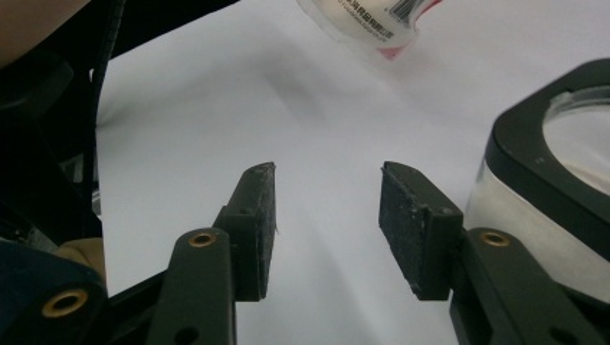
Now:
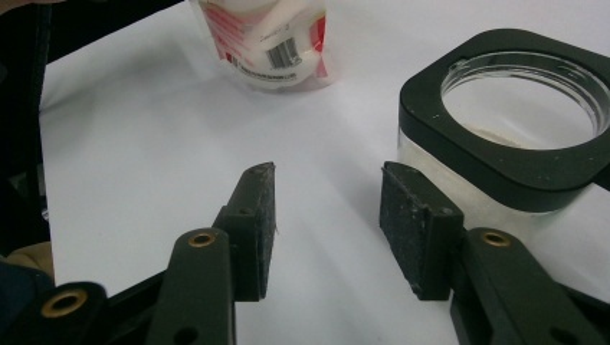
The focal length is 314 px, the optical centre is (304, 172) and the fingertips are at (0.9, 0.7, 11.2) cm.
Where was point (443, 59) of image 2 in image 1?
[544, 91]
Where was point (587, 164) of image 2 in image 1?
out of view
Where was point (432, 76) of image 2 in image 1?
[530, 111]
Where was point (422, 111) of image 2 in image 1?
[521, 152]
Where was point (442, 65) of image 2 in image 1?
[542, 98]
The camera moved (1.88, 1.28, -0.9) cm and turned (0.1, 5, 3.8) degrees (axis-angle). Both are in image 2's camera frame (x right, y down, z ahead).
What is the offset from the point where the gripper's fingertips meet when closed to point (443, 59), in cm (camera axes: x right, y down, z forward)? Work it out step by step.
Same point in image 1: (544, 91)
Lens distortion: small
With the camera's turn undone = (544, 91) rotated by (-0.1, -5, -3.8) degrees = (498, 82)
Disparity in x = 498 - 443 = 55 px
Pixels from centre = 498 - 304 = 194 px
Depth = (focal length * move right - pixels from centre * move ahead) / disparity = (314 * 1.88 - 194 * (-0.9)) / 55 = (590.32 - (-174.6)) / 55 = 764.92 / 55 = 13.9 cm
Right of the camera = (x - centre x) * depth / focal length = (443 - 304) * 13.9 / 314 = 6.2 cm
Down from the camera = (y - centre y) * depth / focal length = (59 - 172) * 13.9 / 314 = -5.0 cm
From the fingertips = (right, down, depth) - fingertips = (6.2, -5.0, 13.9) - (0.9, 0.7, 11.2) = (5.3, -5.7, 2.7) cm
Between the fingers? no
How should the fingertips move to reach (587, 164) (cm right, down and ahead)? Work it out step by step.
Same point in image 1: out of view, so can't triangulate
Estimated depth ≈ 9.7 cm
Right of the camera ≈ 8.9 cm
Down from the camera ≈ -0.2 cm
From the fingertips = (right, down, depth) - fingertips = (8.9, -0.2, 9.7) - (0.9, 0.7, 11.2) = (8.0, -0.9, -1.5) cm
Between the fingers? no
